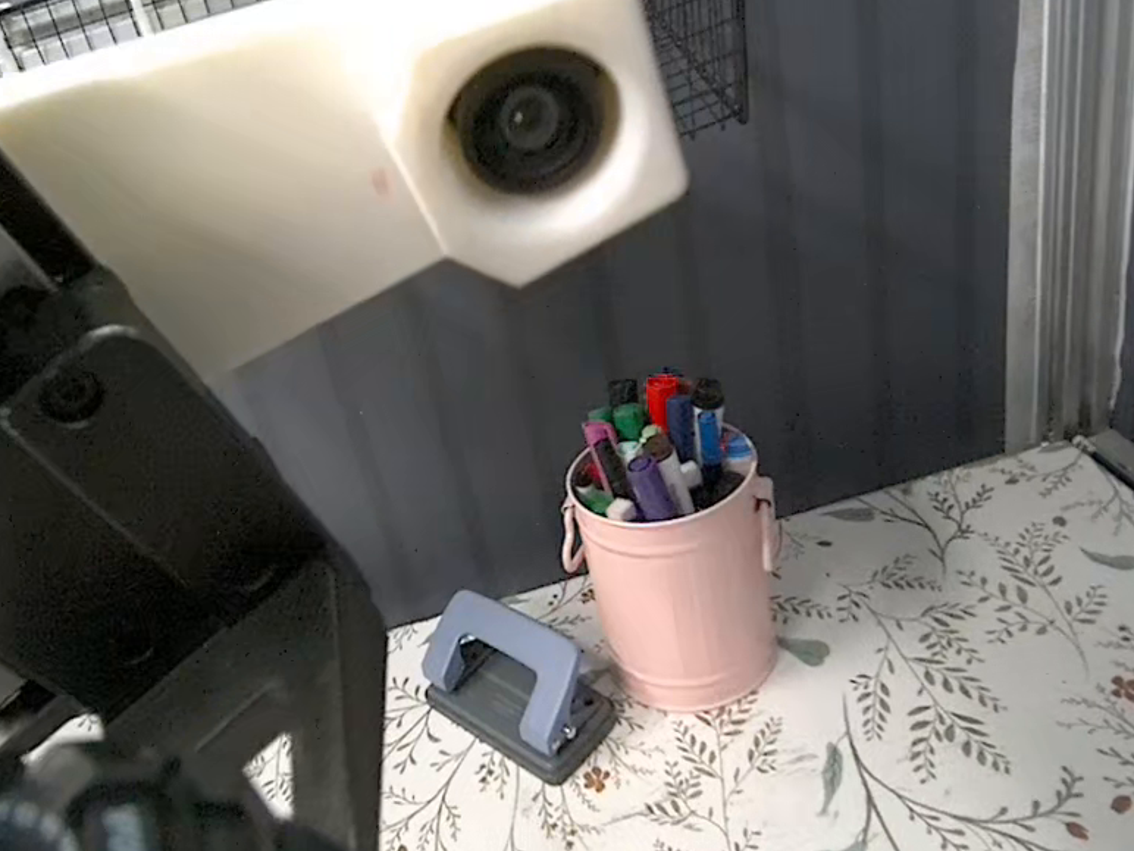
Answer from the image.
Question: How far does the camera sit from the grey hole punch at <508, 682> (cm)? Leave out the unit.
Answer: 54.8

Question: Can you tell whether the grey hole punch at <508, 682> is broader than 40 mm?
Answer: yes

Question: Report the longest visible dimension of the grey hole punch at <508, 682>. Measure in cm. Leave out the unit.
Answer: 10.8

